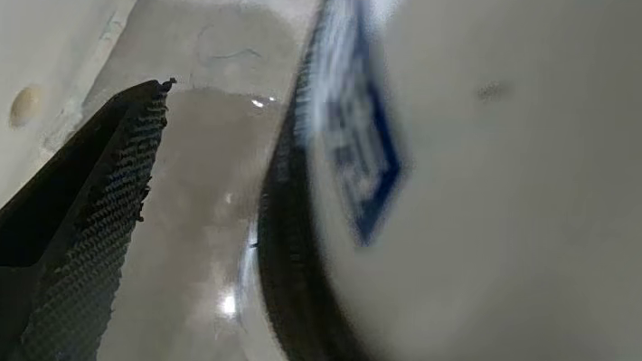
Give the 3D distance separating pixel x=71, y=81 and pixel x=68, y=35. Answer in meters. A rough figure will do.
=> Approx. 0.02 m
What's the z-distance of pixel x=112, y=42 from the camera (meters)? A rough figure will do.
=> Approx. 0.25 m
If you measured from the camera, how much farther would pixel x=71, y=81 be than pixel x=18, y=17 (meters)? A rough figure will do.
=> Approx. 0.05 m
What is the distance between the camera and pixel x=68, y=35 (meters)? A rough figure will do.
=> Approx. 0.23 m
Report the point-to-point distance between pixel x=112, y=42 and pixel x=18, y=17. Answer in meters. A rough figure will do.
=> Approx. 0.06 m
